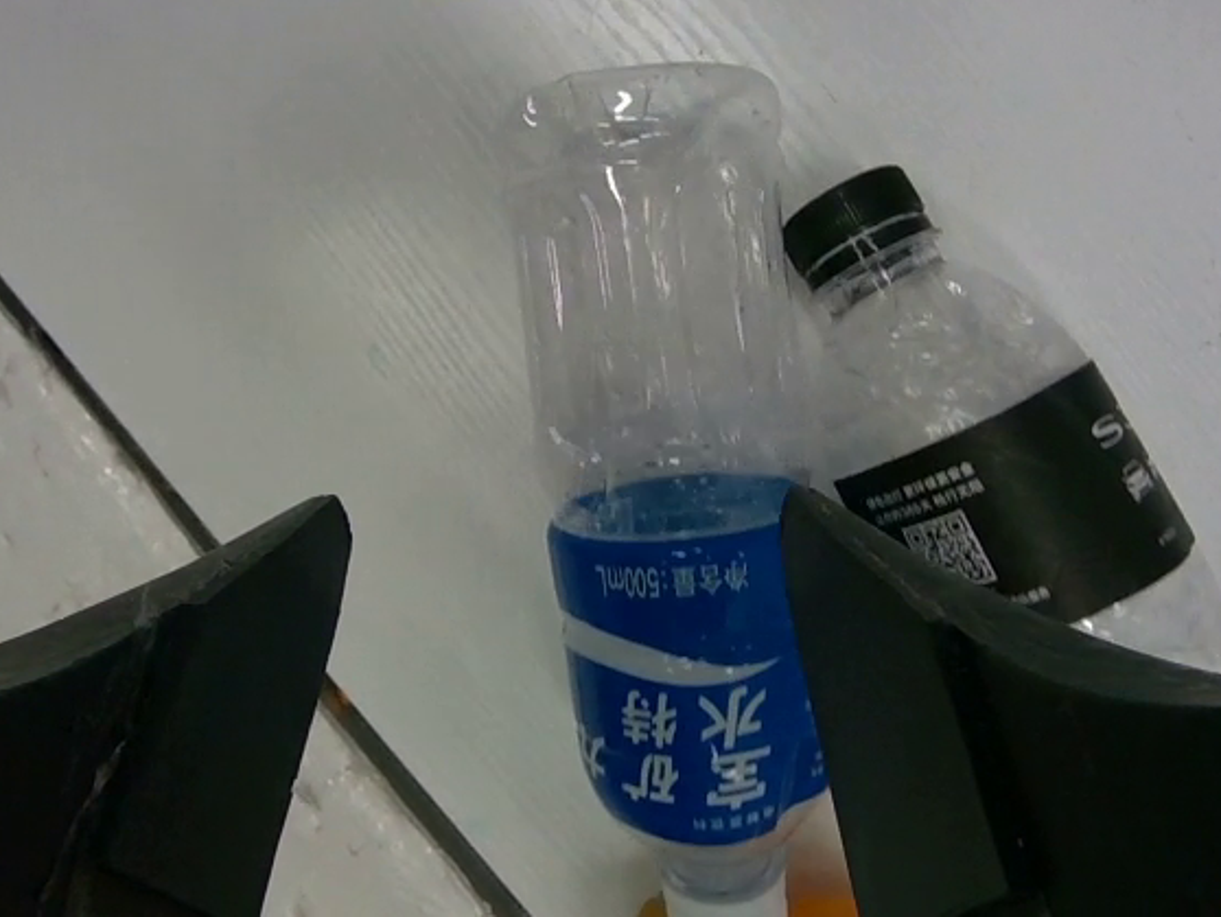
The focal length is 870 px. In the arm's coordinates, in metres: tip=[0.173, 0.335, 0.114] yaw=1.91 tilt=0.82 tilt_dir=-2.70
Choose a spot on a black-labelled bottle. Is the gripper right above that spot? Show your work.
Black-labelled bottle: at (1007, 482)
Where the gripper would land: (589, 475)
Error right in the image ≈ 0.083 m
Error up in the image ≈ 0.000 m
Image right, in the arm's axes = (cos(yaw), sin(yaw)) = (cos(1.91), sin(1.91)) = (-0.333, 0.943)
Image up, in the arm's axes = (-sin(yaw), cos(yaw)) = (-0.943, -0.333)
Move = error right * image right + error up * image up = 0.083 * (-0.333, 0.943) + 0.000 * (-0.943, -0.333) = (-0.028, 0.078) m
Goal = tip + move = (0.173, 0.335) + (-0.028, 0.078) = (0.145, 0.413) m
Distance to move = sqrt((-0.028)^2 + 0.078^2) = 0.083 m
Lined up (within 0.02 m)? 0.083 >= 0.02, so no
